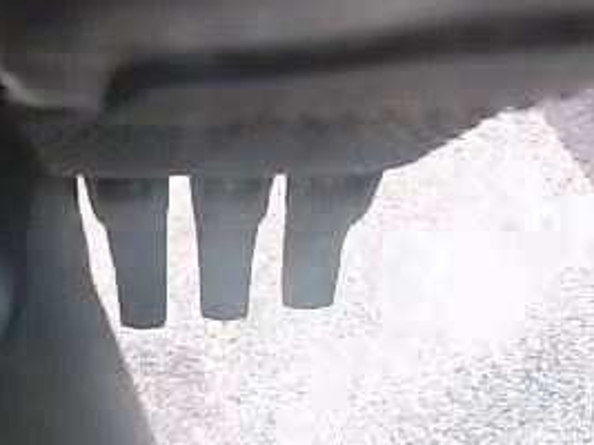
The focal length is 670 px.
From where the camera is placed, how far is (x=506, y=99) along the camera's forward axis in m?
0.064

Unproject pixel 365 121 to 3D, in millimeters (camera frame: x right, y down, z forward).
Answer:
(6, -9, 67)

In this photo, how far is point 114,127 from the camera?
0.064 m

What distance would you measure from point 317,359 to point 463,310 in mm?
161

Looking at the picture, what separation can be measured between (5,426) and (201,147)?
0.034m

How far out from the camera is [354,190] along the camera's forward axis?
103mm

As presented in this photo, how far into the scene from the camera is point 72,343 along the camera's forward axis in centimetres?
5.7

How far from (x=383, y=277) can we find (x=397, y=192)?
0.330ft

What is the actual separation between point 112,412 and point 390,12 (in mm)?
41

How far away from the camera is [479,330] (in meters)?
0.687

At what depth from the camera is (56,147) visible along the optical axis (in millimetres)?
66

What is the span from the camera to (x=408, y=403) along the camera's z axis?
62.9 cm

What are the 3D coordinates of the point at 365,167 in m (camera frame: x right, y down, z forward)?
(0.007, -0.006, 0.080)

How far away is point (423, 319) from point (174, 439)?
0.273 m

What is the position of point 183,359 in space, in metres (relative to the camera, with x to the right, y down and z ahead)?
(-0.101, 0.122, 0.590)

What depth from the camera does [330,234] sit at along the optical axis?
4.62 inches

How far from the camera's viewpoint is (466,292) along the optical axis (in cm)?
70.6

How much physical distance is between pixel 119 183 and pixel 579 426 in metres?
0.669
